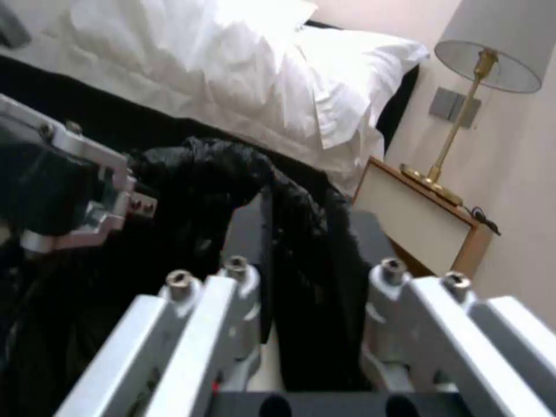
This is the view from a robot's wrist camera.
<question>how much behind the surface at column 345, row 124 is the surface at column 491, row 149
In centimetres, please. Leave out the unit.</question>
<answer>23.0</answer>
<question>how about the surface at column 213, row 117, is it farther than 27 centimetres from the camera
Reply YES or NO.</question>
<answer>YES</answer>
<question>please estimate depth for the surface at column 465, row 70
In centimetres, please. Leave out the unit.</question>
<answer>101.6</answer>
<question>How far into the scene is the surface at column 471, row 173, counting from the camera? In centimetres, please. Leave out the unit.</question>
<answer>111.0</answer>
<question>The surface at column 295, row 42 vs the surface at column 488, row 109: is the first one nearer the camera? Reply YES or NO.</question>
<answer>YES</answer>
<question>Find the real distance, not the image one, between the surface at column 488, row 109 and the surface at column 345, row 124. In centimetres, please. Leave out the unit.</question>
<answer>67.7</answer>
